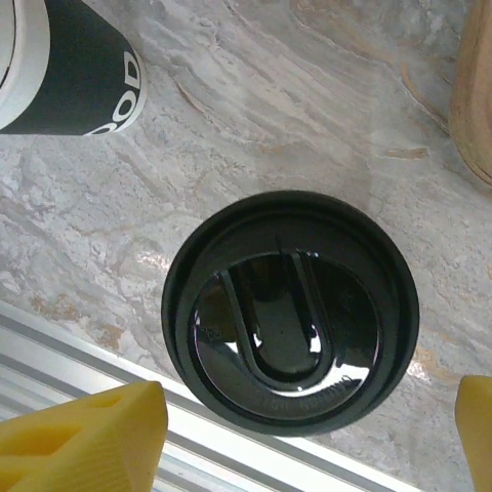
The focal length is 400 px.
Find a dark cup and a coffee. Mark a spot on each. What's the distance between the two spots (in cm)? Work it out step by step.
Dark cup: at (75, 72), depth ~ 17.5 cm
Coffee: at (290, 313), depth ~ 12.2 cm
Offset across the image ~ 13.7 cm
Depth offset = 17.5 - 12.2 = 5.3 cm
Distance = sqrt(offset across the image**2 + depth offset**2) = sqrt(13.7**2 + 5.3**2) = 14.7 cm
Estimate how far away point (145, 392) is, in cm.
8.4
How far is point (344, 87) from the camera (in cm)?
23.1
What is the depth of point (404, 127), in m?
0.23
